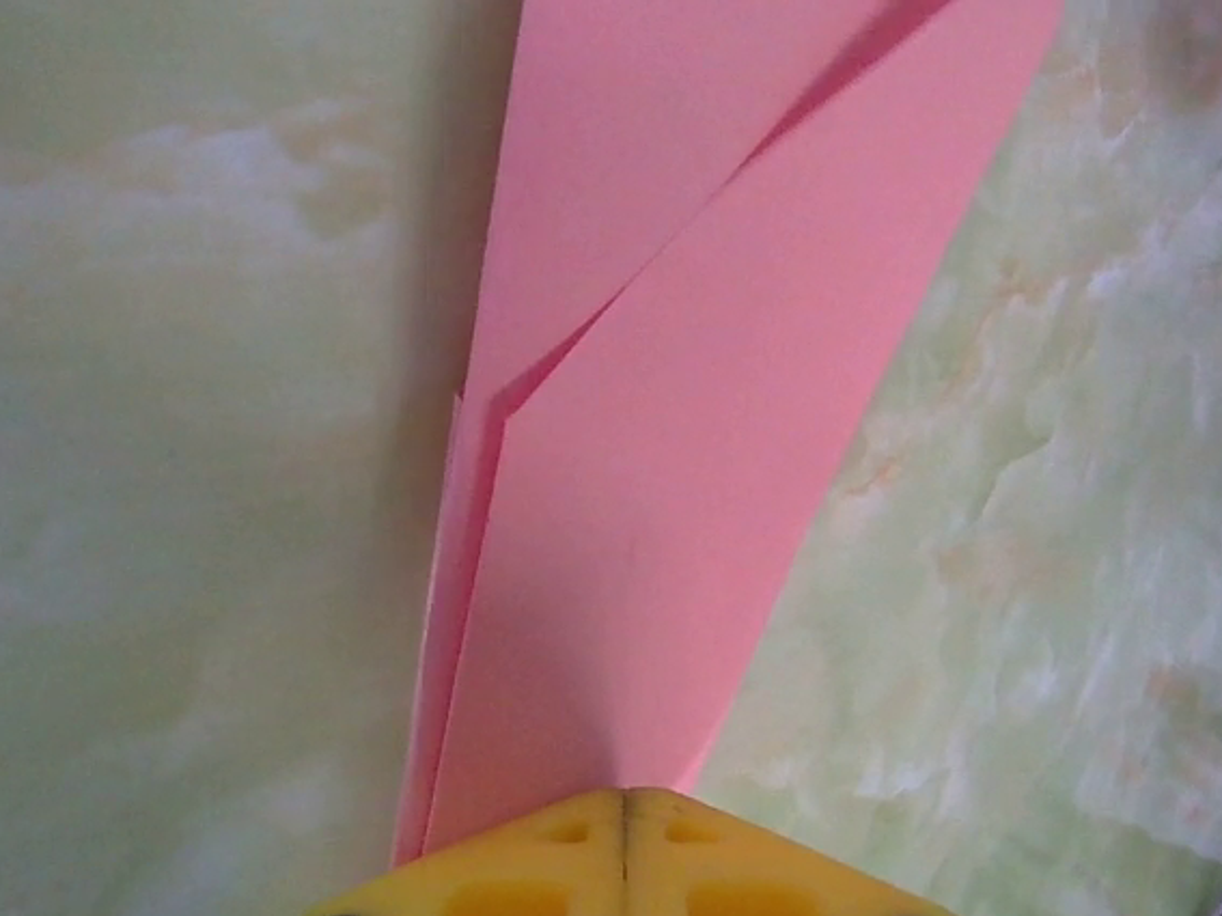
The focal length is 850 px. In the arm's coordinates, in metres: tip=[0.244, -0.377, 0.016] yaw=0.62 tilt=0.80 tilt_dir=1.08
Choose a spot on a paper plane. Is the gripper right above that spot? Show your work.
Paper plane: at (684, 429)
Spot straight below the gripper: (626, 781)
Offset right in the image ≈ 0.006 m
Offset up in the image ≈ 0.039 m
Image right, in the arm's axes = (cos(yaw), sin(yaw)) = (cos(0.62), sin(0.62)) = (0.814, 0.581)
Image up, in the arm's axes = (-sin(yaw), cos(yaw)) = (-0.581, 0.814)
Move = offset right × image right + offset up × image up = 0.006 × (0.814, 0.581) + 0.039 × (-0.581, 0.814) = (-0.018, 0.035) m
New position = tip + move = (0.244, -0.377) + (-0.018, 0.035) = (0.226, -0.342) m
Distance to move = √((-0.018)² + 0.035²) = 0.039 m
Lined up (within 0.02 m)? 0.039 ≥ 0.02, so no
